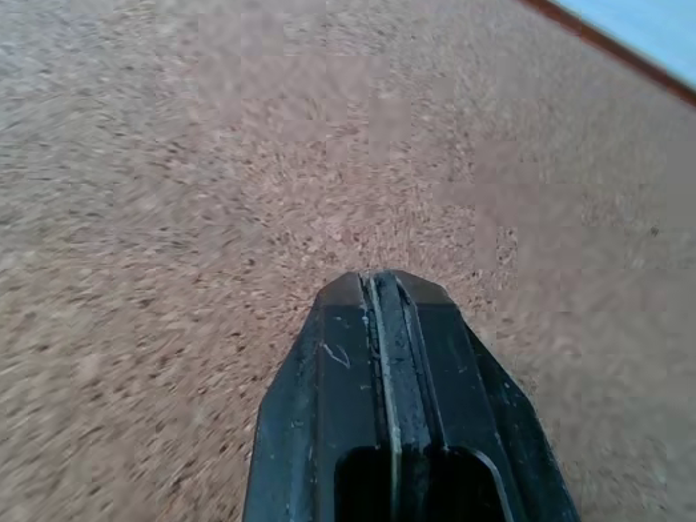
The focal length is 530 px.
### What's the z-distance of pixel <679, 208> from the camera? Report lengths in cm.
19.4cm, roughly.

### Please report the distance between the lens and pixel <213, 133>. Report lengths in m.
Around 0.135m.

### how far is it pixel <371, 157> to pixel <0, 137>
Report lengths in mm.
That's roughly 93mm.

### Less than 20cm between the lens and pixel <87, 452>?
yes

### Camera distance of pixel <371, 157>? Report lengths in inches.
Roughly 6.0in.

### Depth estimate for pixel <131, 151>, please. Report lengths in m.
Looks like 0.123m.

